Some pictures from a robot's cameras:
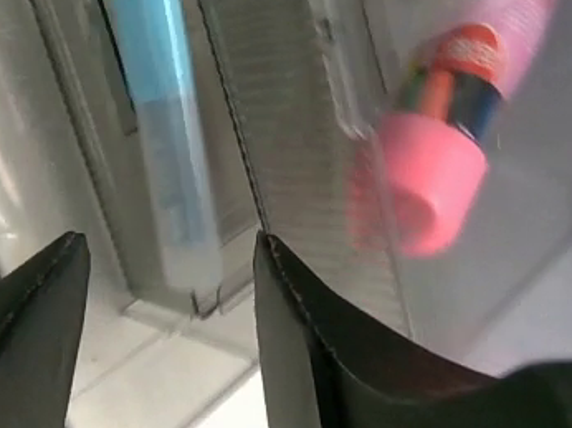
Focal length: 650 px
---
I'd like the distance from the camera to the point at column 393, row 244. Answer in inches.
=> 7.2
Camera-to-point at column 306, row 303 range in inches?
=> 4.1
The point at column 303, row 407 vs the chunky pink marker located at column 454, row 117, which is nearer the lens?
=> point at column 303, row 407
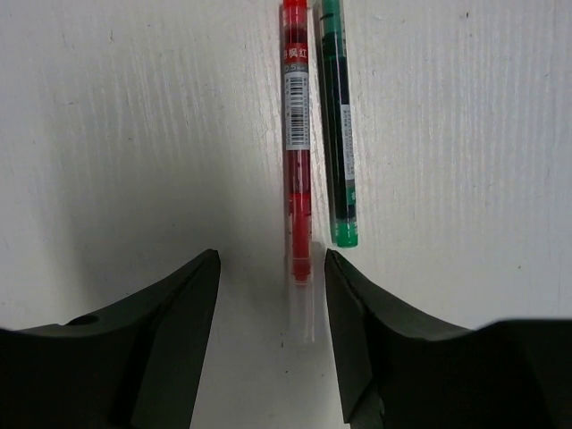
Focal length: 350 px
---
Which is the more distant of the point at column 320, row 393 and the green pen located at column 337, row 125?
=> point at column 320, row 393
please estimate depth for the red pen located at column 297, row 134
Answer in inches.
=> 5.6
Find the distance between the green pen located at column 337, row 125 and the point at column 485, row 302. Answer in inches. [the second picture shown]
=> 4.5
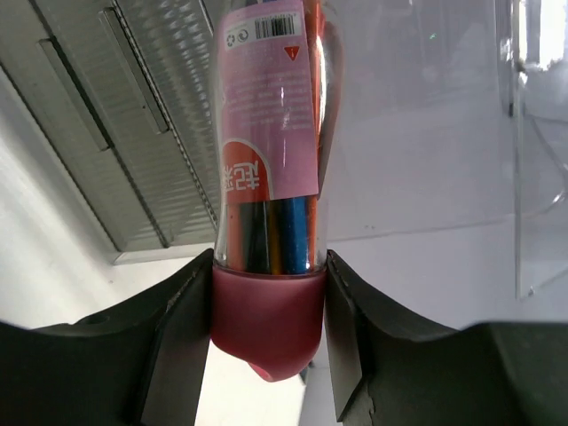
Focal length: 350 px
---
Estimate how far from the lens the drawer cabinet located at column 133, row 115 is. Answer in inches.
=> 8.4
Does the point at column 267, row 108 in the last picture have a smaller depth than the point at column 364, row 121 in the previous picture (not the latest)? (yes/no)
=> Yes.
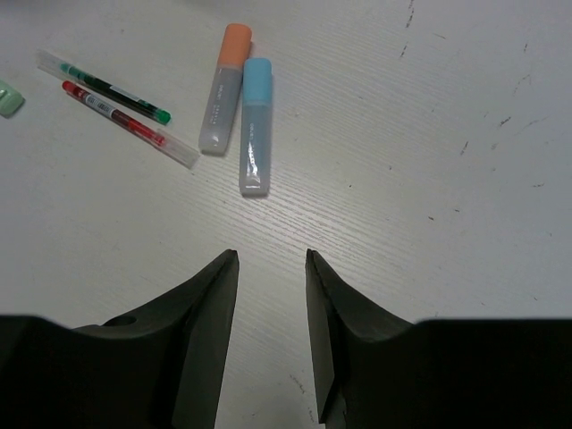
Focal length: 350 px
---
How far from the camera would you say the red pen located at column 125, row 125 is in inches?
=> 11.8
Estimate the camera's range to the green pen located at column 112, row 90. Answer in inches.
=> 12.0
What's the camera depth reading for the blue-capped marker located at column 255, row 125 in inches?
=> 11.2
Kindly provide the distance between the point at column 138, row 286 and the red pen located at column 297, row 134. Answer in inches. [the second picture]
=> 3.7
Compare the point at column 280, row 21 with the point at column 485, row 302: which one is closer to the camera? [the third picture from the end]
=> point at column 280, row 21
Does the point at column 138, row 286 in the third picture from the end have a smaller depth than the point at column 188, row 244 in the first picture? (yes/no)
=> Yes.
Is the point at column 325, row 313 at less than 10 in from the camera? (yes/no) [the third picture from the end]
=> Yes.
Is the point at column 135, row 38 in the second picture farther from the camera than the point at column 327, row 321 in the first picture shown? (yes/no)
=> Yes.
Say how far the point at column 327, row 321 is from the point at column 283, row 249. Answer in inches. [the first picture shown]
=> 1.6
